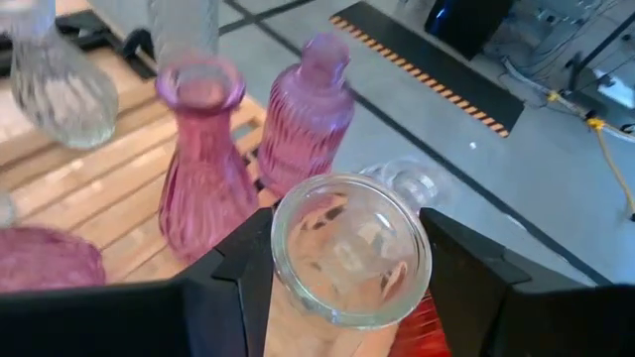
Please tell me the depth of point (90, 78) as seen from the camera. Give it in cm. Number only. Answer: 23.4
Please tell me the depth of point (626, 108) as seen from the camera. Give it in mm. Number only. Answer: 2453
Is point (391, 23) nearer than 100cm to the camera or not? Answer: no
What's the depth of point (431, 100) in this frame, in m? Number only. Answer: 2.134
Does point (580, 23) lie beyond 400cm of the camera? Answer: no
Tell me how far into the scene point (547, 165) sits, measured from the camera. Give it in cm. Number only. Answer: 204.4
